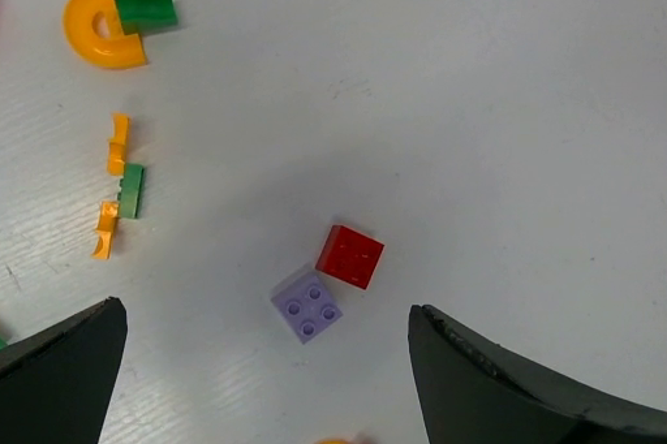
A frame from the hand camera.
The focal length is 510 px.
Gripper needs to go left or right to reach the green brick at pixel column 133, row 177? left
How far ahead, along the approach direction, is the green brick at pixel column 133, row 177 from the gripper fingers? around 0.137 m
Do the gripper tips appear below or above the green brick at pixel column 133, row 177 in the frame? below
